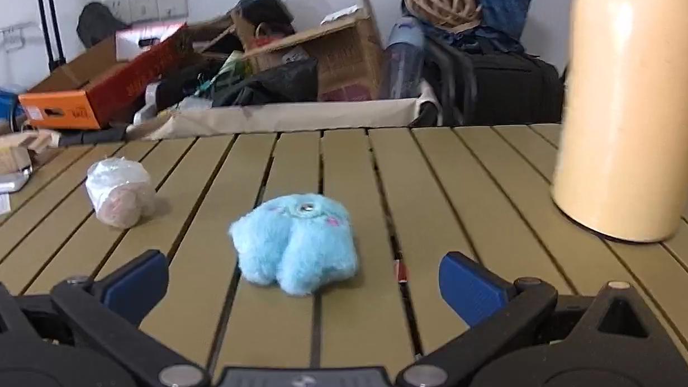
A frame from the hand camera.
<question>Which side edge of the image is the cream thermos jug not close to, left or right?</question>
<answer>left</answer>
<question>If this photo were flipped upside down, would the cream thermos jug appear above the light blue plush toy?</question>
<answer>no</answer>
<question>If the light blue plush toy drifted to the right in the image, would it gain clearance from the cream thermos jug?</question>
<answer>no</answer>
